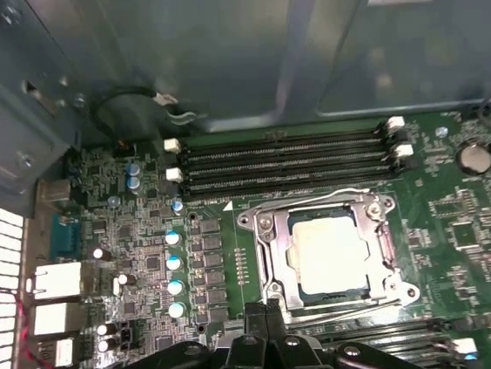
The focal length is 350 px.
<question>9 centimetres wide hole, the cpu pass or not</question>
<answer>Yes.</answer>
<question>Can you tell how far the cpu is from the camera?</question>
<answer>20.5 centimetres.</answer>
<question>Estimate depth: the cover.</question>
<answer>20.9 centimetres.</answer>
